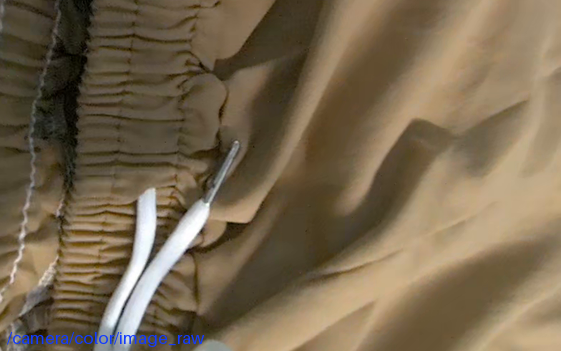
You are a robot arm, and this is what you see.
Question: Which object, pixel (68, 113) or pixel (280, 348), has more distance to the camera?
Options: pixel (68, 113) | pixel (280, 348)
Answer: pixel (280, 348)

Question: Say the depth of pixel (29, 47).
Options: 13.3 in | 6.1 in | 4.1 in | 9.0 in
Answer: 4.1 in

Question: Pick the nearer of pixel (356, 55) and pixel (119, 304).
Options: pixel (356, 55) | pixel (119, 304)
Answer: pixel (119, 304)

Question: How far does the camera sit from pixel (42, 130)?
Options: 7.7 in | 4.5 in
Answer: 4.5 in

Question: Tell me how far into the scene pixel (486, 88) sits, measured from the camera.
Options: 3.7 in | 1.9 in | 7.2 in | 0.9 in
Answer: 7.2 in

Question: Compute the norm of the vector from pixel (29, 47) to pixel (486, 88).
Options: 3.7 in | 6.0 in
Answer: 6.0 in

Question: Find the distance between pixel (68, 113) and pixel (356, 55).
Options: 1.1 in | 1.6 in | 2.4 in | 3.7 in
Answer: 3.7 in

